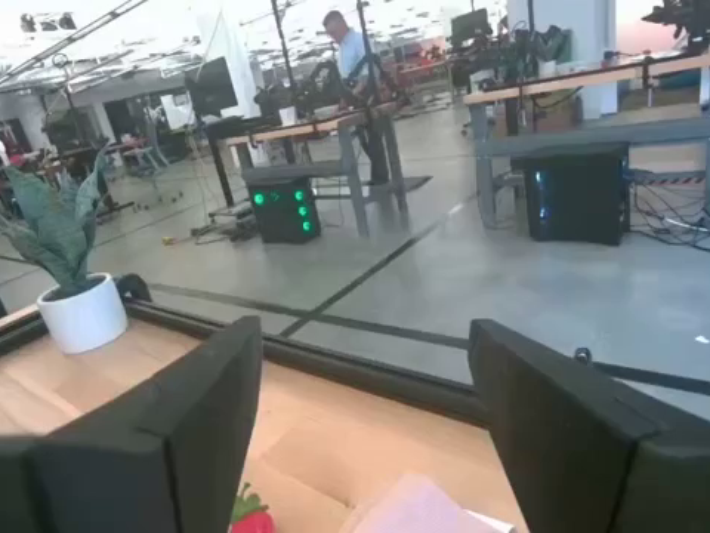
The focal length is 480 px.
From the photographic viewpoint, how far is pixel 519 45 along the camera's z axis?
3.265m

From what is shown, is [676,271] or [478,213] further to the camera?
[478,213]

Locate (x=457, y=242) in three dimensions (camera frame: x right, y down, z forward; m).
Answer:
(0.667, -0.160, 3.184)

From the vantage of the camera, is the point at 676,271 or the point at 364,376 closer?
the point at 364,376

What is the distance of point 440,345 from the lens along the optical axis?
2103 millimetres

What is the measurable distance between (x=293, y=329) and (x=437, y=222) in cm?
157.0

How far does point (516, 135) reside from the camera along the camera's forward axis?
11.015 feet

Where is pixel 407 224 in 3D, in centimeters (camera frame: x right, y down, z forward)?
(39.2, -31.9, 366.8)

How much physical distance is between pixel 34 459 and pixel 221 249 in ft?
13.467

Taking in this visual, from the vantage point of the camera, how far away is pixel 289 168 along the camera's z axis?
3602 millimetres

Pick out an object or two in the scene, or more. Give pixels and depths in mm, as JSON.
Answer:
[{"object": "smooth white pot", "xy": [83, 314], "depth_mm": 596}]

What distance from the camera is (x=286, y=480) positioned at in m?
0.337

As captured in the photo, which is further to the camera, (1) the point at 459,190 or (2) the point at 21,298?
(1) the point at 459,190

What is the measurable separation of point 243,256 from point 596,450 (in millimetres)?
3771

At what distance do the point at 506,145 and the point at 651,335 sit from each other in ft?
5.361

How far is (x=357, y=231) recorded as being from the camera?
3755 millimetres

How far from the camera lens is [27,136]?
3927mm

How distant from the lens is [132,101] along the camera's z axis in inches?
163.02
